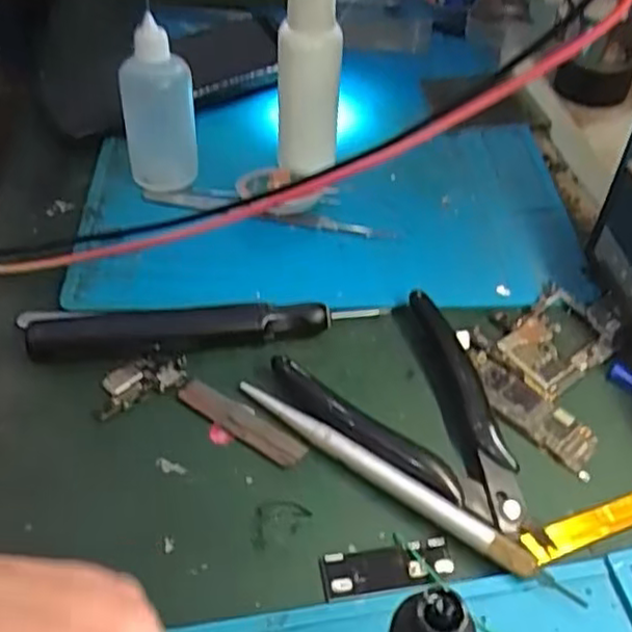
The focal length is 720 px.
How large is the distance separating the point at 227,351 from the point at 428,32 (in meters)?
0.303

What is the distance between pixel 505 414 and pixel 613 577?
7.2 centimetres

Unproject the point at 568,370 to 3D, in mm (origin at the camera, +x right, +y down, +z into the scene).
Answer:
(106, 23, 303)

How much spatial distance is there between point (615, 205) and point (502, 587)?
0.167 m

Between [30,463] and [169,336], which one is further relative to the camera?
[169,336]

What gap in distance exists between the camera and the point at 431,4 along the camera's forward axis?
20.37 inches

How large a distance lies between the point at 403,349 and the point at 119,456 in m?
0.125

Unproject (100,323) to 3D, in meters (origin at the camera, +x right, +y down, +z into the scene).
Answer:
(-0.090, 0.003, 0.302)

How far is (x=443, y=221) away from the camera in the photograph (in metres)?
0.377

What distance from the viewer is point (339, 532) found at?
251mm

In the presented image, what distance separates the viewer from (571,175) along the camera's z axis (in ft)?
1.339

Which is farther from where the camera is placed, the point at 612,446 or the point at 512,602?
the point at 612,446

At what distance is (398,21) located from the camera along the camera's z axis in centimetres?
52.6

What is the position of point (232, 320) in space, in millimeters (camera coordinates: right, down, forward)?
(-35, 2, 306)

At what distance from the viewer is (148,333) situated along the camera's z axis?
30.2cm

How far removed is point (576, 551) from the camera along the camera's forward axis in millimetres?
248

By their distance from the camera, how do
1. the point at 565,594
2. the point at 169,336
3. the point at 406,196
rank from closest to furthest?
the point at 565,594, the point at 169,336, the point at 406,196

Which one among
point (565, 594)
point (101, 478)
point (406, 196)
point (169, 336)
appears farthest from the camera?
point (406, 196)

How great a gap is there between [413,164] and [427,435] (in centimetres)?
17.2

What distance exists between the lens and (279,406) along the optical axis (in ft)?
0.936

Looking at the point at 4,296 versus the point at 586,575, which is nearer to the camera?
the point at 586,575

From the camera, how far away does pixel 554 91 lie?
0.419 metres

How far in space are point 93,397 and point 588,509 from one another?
0.196 metres
